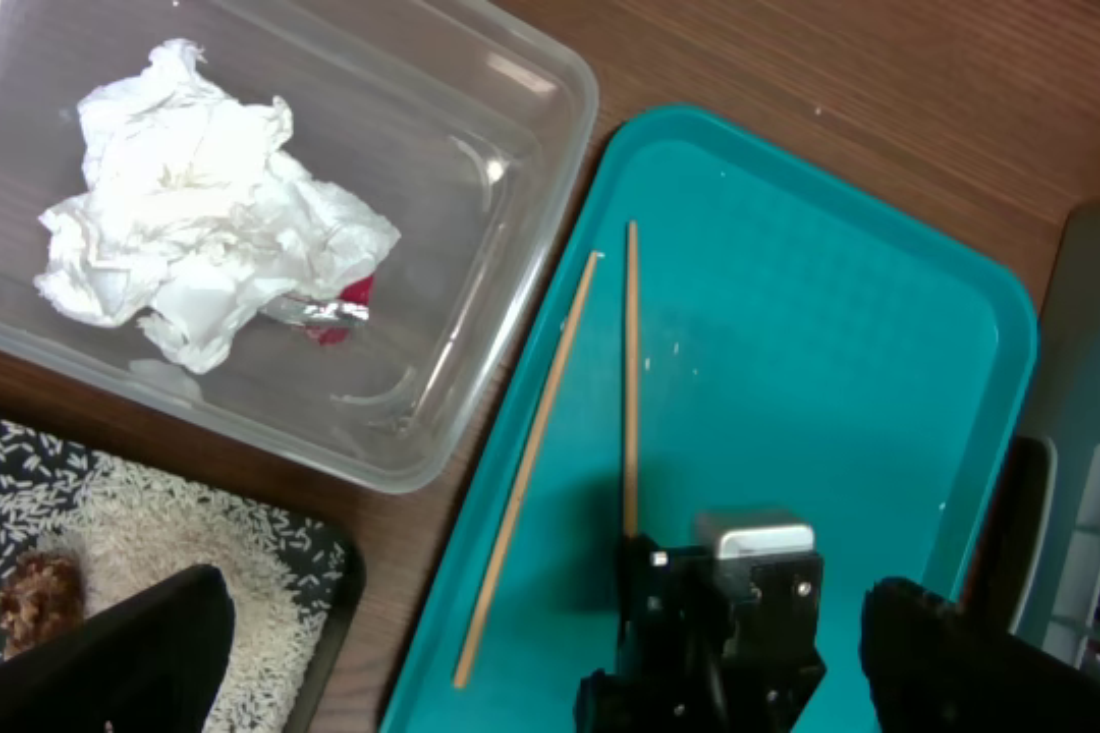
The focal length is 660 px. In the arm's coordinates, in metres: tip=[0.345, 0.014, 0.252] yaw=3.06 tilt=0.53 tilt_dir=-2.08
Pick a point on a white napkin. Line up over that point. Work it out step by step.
White napkin: at (206, 231)
Where the gripper would land: (445, 462)
Error right in the image ≈ -0.097 m
Error up in the image ≈ 0.093 m
Image right, in the arm's axes = (cos(yaw), sin(yaw)) = (cos(3.06), sin(3.06)) = (-0.997, 0.082)
Image up, in the arm's axes = (-sin(yaw), cos(yaw)) = (-0.082, -0.997)
Move = error right × image right + error up × image up = -0.097 × (-0.997, 0.082) + 0.093 × (-0.082, -0.997) = (0.089, -0.101) m
Target = tip + move = (0.345, 0.014) + (0.089, -0.101) = (0.434, -0.087) m
Distance to move = √(0.089² + (-0.101)²) = 0.135 m
Lined up before moving (within 0.02 m)? 0.135 ≥ 0.02, so no
